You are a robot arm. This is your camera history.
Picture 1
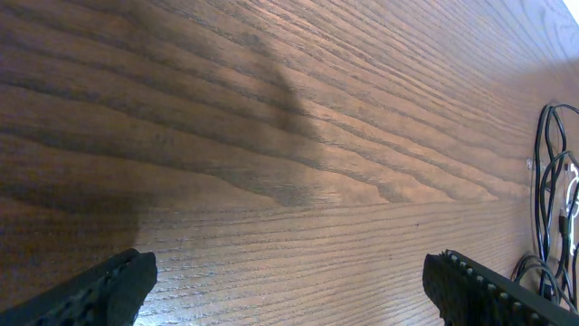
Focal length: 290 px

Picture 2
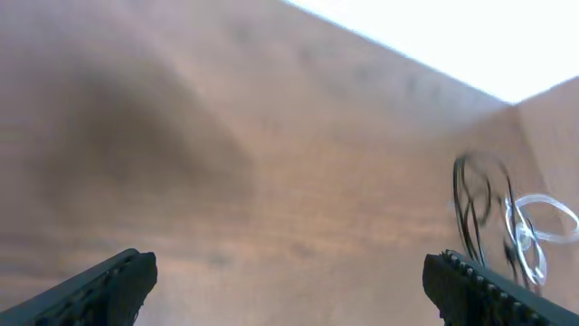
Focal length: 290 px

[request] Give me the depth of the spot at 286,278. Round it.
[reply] 27 cm
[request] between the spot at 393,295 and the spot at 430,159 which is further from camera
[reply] the spot at 430,159
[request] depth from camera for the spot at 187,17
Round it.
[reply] 31 cm
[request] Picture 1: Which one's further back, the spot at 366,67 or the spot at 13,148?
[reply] the spot at 366,67
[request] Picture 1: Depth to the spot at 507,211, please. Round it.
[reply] 33 cm
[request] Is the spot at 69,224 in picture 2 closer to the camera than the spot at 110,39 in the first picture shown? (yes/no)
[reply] no
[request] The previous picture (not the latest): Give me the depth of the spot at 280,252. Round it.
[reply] 15 cm
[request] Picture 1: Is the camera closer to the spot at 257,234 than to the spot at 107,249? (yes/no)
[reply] no
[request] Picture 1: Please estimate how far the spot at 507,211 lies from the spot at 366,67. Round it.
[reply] 27 cm
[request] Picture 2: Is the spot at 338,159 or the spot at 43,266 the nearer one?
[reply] the spot at 43,266
